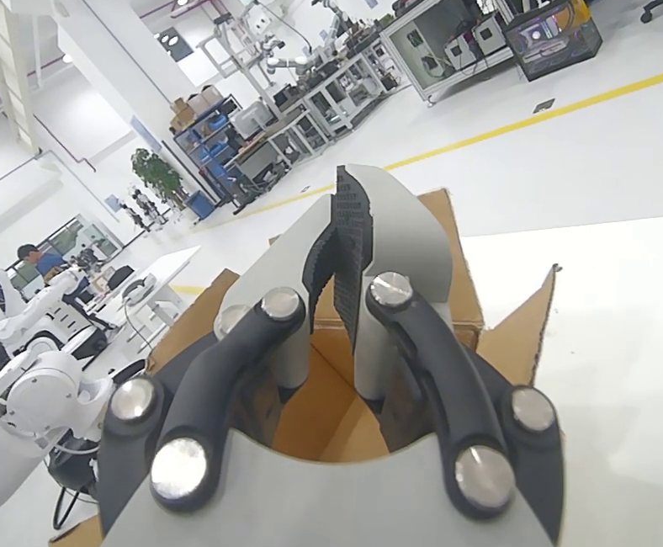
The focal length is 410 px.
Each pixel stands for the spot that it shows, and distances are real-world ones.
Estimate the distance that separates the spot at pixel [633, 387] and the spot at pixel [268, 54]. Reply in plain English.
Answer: Roughly 6.88 m.
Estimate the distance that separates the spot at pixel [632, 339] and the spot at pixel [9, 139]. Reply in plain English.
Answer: Roughly 9.22 m.
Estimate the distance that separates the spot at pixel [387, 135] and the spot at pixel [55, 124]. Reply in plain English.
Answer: Roughly 6.15 m.
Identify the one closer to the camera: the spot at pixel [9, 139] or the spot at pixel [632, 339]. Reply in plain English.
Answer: The spot at pixel [632, 339] is in front.
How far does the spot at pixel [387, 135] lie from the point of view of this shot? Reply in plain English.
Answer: Roughly 4.05 m.
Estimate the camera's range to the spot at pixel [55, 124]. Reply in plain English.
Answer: 6.71 m or so.
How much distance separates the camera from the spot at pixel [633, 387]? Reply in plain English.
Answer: Estimated at 0.39 m.
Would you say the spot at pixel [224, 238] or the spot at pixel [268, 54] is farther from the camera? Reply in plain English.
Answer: My answer is the spot at pixel [268, 54].
